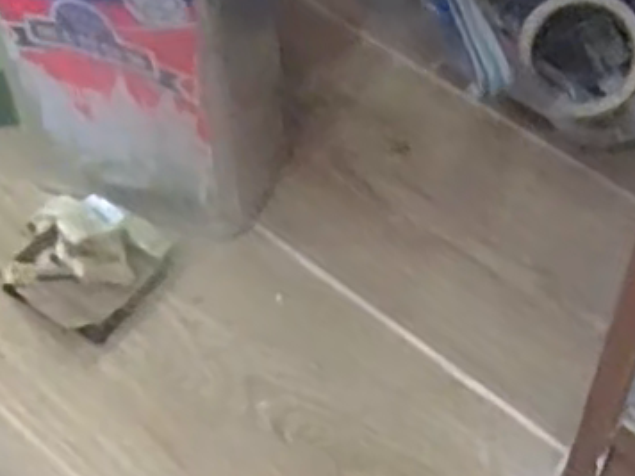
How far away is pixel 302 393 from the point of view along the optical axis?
2.257ft

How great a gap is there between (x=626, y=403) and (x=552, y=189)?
26.7cm

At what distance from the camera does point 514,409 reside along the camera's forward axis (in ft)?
2.234

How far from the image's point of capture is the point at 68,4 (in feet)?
2.101

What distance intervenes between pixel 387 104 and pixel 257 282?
188 millimetres

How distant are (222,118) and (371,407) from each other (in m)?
0.199

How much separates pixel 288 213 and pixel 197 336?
0.373ft

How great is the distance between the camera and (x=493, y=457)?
65.6 cm

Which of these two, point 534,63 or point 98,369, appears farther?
point 534,63

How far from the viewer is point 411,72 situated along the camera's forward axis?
85.2 centimetres

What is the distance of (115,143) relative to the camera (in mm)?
730

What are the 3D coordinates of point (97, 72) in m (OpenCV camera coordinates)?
(-0.128, -0.098, 0.673)

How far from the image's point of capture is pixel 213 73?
649 mm

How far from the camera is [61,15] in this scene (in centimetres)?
65.0

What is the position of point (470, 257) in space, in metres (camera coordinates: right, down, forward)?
(0.105, 0.013, 0.747)

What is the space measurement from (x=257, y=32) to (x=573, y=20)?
25.6cm

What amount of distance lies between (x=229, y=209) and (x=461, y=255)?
0.159 metres

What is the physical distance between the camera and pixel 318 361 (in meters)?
0.700

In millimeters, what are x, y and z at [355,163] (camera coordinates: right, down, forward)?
(29, -55, 804)
